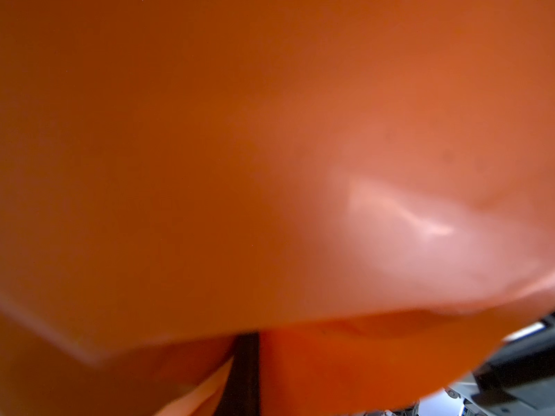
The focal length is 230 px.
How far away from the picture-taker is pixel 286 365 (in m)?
0.082

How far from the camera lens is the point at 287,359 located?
0.277 ft

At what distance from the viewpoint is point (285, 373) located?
0.253 feet

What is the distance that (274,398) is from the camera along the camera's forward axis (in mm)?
61

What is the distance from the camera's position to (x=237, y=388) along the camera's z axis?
6.3 cm

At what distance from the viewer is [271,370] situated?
71 millimetres

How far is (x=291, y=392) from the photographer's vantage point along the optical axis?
72mm

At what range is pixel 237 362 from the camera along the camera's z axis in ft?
0.237
